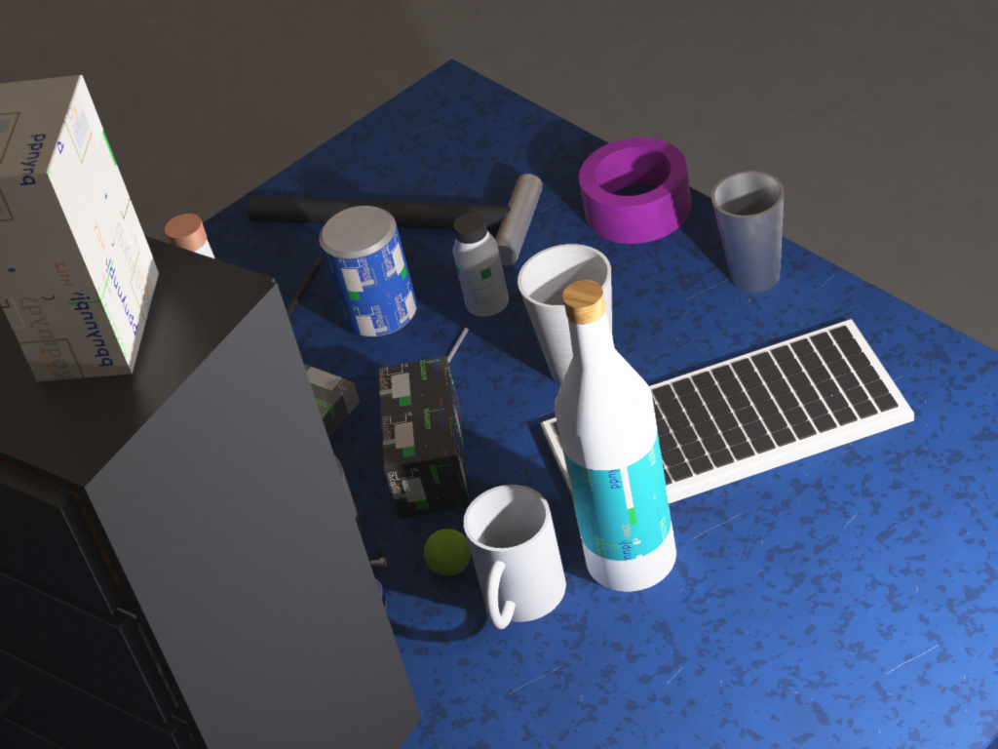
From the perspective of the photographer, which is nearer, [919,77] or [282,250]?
[282,250]

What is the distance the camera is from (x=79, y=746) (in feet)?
4.602

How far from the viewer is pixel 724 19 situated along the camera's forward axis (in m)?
3.446

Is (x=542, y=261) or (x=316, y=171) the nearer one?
(x=542, y=261)

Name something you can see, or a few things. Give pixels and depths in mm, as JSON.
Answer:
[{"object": "can", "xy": [368, 270], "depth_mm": 1799}, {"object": "mug", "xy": [520, 569], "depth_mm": 1540}]

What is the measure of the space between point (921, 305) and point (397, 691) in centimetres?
157.4

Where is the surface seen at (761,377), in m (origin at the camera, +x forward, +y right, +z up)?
(1.719, 0.235, -0.003)

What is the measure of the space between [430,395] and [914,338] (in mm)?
442

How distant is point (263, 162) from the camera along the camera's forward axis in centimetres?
337.3

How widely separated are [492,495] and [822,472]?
292 millimetres

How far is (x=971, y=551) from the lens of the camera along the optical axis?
61.46 inches

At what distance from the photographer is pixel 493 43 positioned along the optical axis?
3.514 meters

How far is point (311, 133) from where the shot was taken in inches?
134.29

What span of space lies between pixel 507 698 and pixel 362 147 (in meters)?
0.760

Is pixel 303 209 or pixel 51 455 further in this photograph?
pixel 303 209

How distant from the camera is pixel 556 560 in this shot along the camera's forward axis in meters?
1.571

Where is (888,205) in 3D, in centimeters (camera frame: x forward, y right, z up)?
(302.2, 61.2, 26.6)

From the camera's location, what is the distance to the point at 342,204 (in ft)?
6.485
